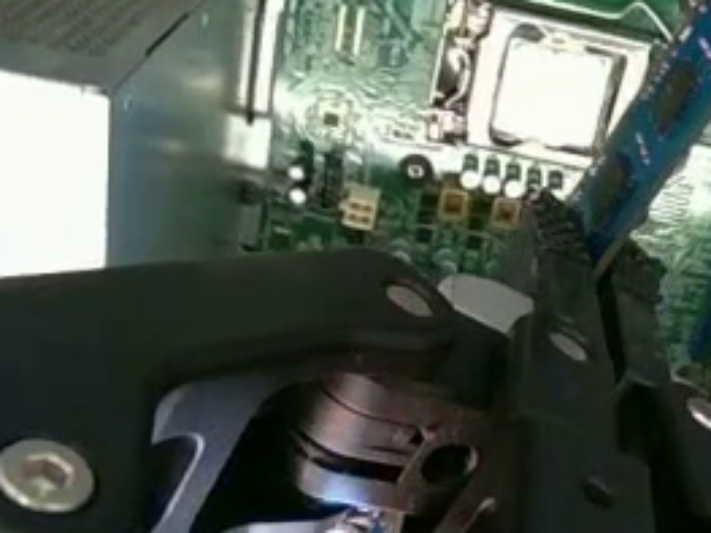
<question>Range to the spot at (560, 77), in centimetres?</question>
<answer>The depth is 33.6 cm.</answer>
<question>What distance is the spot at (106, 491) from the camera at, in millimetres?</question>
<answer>Around 76 mm.</answer>
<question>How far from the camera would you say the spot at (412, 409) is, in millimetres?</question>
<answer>The depth is 112 mm.</answer>
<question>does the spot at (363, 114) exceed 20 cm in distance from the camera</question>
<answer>Yes</answer>
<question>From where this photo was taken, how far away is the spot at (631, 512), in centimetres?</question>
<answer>8.9 cm, roughly.</answer>
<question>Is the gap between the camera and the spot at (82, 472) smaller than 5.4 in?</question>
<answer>Yes</answer>
